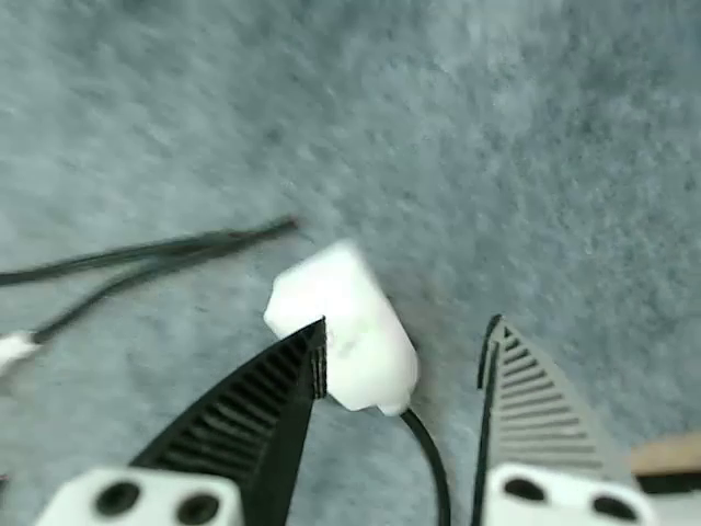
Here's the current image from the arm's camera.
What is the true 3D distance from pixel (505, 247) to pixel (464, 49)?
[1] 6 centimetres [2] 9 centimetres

1

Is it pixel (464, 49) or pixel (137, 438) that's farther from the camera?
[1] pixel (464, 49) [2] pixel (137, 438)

2

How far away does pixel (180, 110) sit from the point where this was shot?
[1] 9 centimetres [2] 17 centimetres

2

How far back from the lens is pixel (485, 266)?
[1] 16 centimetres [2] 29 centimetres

1

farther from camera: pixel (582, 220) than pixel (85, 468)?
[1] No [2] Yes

1

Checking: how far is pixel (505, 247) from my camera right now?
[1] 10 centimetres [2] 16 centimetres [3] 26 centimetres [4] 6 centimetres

2

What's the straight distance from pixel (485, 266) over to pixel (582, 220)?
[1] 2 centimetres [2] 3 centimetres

2

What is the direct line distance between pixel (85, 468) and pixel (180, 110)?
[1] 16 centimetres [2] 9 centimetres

1

